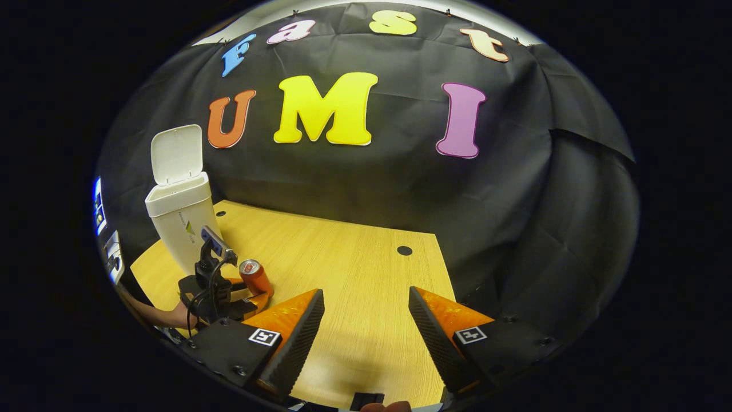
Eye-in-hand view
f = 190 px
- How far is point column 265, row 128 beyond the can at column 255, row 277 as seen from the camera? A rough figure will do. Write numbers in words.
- twenty-four centimetres
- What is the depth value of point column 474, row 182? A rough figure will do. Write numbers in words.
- fifty-seven centimetres
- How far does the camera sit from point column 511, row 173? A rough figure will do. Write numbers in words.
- fifty-two centimetres
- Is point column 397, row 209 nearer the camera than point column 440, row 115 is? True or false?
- false
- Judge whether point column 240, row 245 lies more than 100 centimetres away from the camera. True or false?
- false
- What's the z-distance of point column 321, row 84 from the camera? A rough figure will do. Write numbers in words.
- forty-seven centimetres
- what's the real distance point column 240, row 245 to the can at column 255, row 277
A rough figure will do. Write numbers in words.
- thirty centimetres
